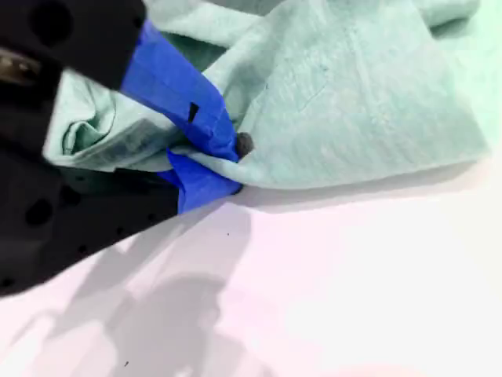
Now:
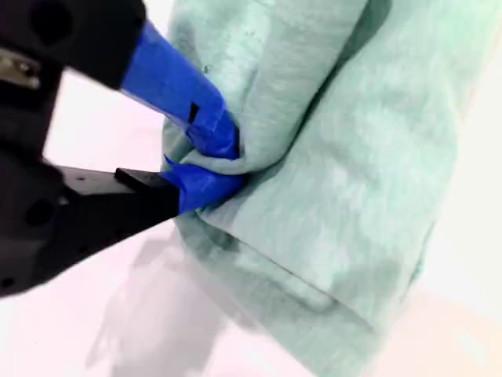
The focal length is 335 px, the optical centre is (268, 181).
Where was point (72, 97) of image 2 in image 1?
out of view
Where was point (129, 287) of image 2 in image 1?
out of view
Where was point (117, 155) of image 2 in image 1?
out of view
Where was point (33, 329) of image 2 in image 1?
out of view
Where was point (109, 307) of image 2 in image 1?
out of view
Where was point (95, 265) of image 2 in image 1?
out of view
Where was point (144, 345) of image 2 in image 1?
out of view
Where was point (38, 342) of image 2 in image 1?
out of view
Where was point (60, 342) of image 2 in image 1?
out of view
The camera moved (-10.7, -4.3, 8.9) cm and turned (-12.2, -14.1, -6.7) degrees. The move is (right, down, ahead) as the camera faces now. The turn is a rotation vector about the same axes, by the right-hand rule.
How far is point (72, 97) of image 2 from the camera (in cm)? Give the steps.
Same point in image 1: out of view, so can't triangulate
Estimated depth ≈ 30.1 cm
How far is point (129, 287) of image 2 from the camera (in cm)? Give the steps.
Same point in image 1: out of view, so can't triangulate
Estimated depth ≈ 19.4 cm
